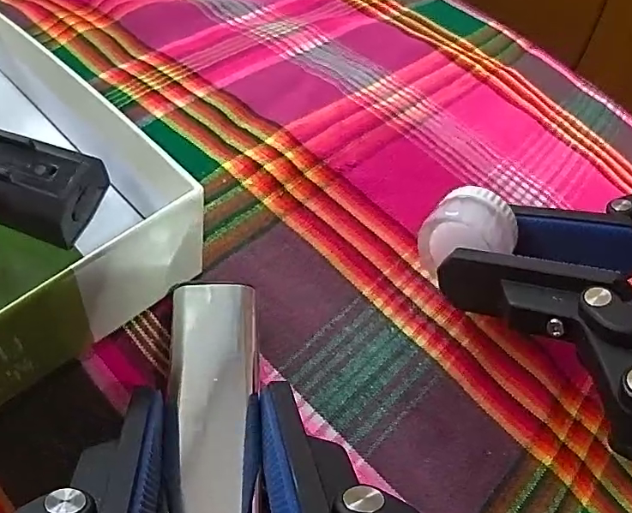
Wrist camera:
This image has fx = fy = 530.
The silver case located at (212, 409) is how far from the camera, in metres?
0.116

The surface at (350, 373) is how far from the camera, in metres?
0.141

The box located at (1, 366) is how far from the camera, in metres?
0.101

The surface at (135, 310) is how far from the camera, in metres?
0.132

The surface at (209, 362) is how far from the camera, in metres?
0.123

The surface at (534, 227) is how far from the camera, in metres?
0.149

